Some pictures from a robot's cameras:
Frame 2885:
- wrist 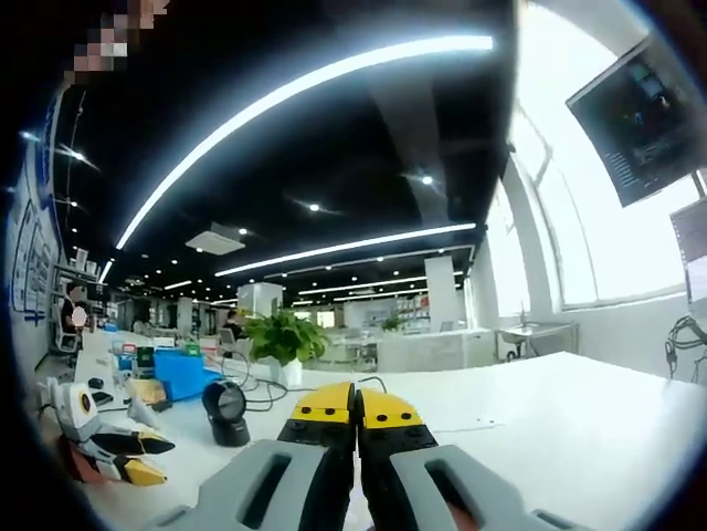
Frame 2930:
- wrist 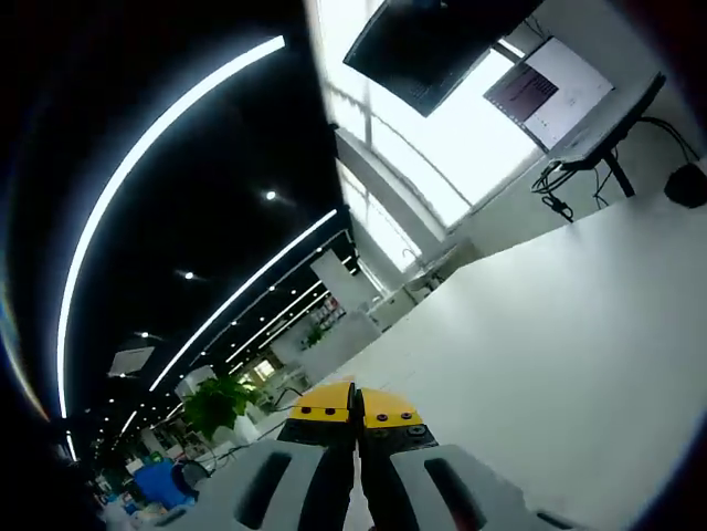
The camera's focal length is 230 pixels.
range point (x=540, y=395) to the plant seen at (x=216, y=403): 0.95 metres.
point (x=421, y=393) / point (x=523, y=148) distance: 1.20 metres.
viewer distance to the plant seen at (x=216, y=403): 0.64 metres.
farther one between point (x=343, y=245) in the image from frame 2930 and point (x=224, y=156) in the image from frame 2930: Point (x=343, y=245) in the image from frame 2930.
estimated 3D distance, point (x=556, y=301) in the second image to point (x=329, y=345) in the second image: 1.08 metres.
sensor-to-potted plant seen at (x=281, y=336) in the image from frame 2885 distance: 0.82 metres.
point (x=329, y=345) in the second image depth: 1.17 metres.
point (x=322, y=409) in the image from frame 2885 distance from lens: 0.08 metres.
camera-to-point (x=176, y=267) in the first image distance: 4.44 metres.
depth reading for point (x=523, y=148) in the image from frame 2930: 0.86 metres.
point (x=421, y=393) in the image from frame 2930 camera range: 0.32 metres.
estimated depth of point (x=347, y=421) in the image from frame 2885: 0.07 metres.
